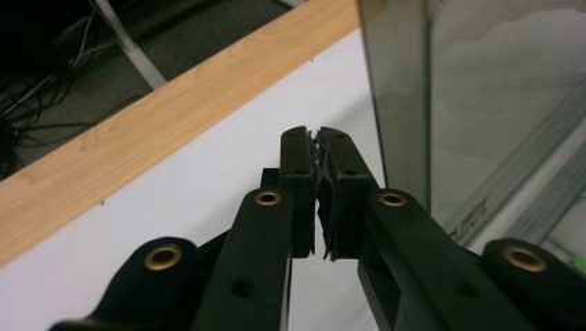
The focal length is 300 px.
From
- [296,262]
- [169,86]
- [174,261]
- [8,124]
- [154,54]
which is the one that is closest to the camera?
[174,261]

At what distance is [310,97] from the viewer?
0.800 feet

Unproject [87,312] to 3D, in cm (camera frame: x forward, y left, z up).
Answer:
(17.0, 11.7, -8.4)

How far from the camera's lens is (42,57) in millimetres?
1237

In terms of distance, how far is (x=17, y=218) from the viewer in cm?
23.0

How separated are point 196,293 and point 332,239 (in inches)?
1.70

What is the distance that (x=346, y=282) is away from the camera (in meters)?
0.166

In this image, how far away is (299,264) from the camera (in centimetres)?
17.4

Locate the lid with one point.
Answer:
[471,222]

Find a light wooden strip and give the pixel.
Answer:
[140, 131]

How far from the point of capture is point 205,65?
30.9 centimetres

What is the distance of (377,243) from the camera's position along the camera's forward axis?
0.233 feet

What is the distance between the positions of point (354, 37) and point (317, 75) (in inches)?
2.36

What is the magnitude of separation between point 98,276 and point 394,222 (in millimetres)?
188

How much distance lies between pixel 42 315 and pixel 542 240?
11.32 inches

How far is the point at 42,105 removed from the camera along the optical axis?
130.4cm

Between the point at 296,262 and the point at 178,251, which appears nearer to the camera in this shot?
the point at 178,251

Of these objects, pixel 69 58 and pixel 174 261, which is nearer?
pixel 174 261

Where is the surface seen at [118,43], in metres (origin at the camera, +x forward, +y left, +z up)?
(1.491, 0.875, 0.613)
